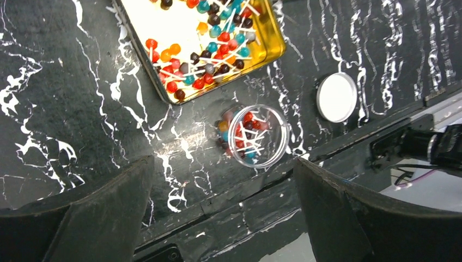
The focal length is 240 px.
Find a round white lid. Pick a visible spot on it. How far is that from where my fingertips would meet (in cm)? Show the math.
Where the fingertips would meet: at (222, 161), depth ≈ 14.9 cm
Round white lid: at (337, 92), depth ≈ 41.4 cm
Ahead = object depth - fingertip depth = 41.4 - 14.9 = 26.5 cm
Right of the fingertips ≈ 19.8 cm
Down from the fingertips ≈ -9.0 cm
Distance = sqrt(ahead^2 + right^2 + down^2) = sqrt(26.5^2 + 19.8^2 + (-9.0)^2) = 34.3 cm
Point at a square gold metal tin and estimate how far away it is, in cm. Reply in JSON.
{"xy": [267, 51], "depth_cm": 34.5}
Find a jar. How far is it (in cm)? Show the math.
Pixel: (252, 125)
Opposite edges: (219, 136), (289, 136)
Size in the image = 289 - 219 = 70 px
Actual size ≈ 9.9 cm
Depth = focal length * actual size / size in the image = 240 * 9.9 / 70 = 33.9 cm
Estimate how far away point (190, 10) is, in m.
0.30
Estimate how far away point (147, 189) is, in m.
0.14
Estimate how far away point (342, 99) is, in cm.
42.0
